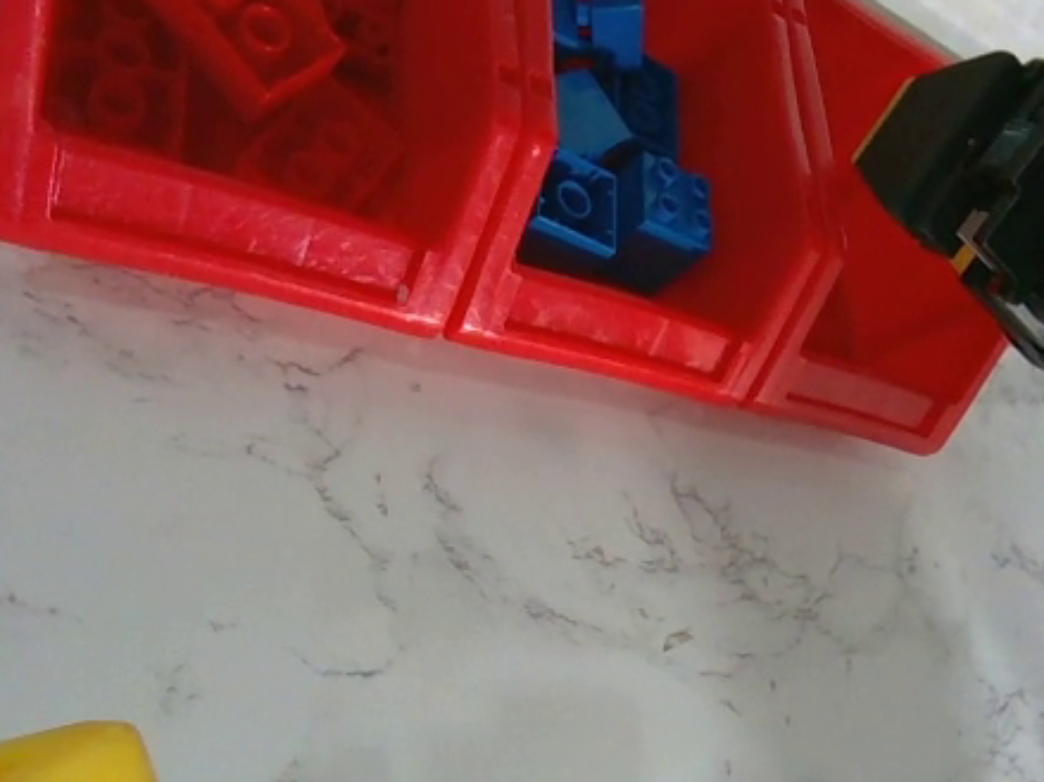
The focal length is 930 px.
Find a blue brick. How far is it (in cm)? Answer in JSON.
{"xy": [645, 93], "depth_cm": 37.4}
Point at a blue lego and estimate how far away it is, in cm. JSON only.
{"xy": [667, 200], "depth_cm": 33.5}
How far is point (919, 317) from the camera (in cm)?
42.4
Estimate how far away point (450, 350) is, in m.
0.316
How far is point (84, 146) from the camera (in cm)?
21.6
